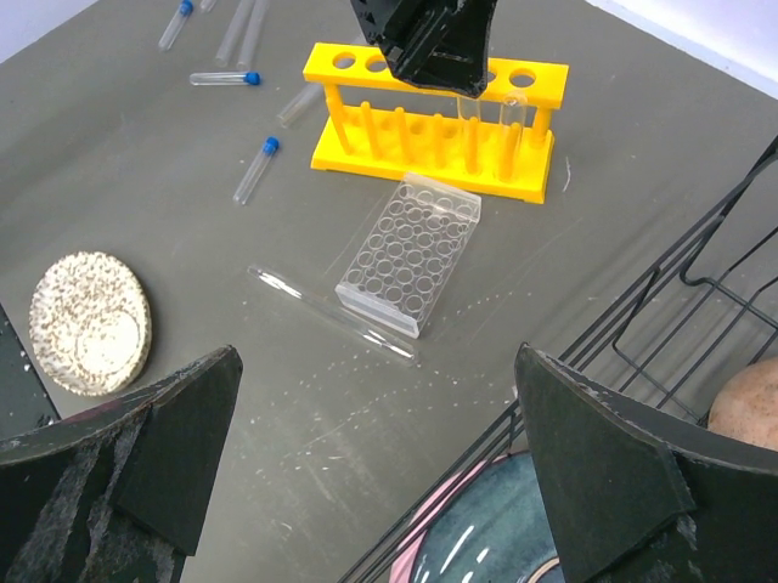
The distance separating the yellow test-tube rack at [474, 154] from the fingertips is 33cm.
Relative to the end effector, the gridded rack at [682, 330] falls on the right.
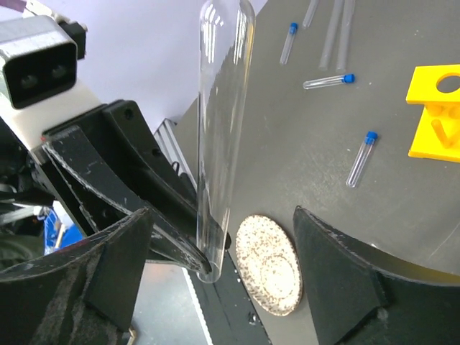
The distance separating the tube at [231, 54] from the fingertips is 8cm.
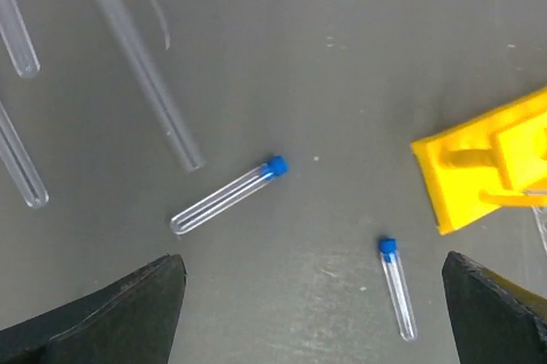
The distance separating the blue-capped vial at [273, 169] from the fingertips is 17cm.
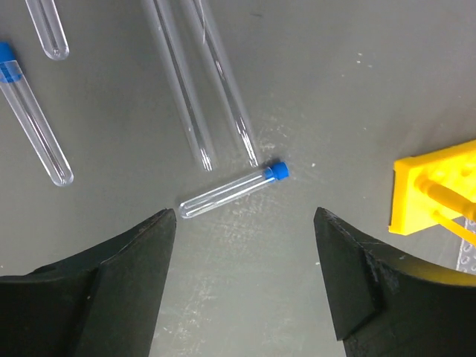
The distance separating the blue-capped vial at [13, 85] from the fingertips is 15cm.
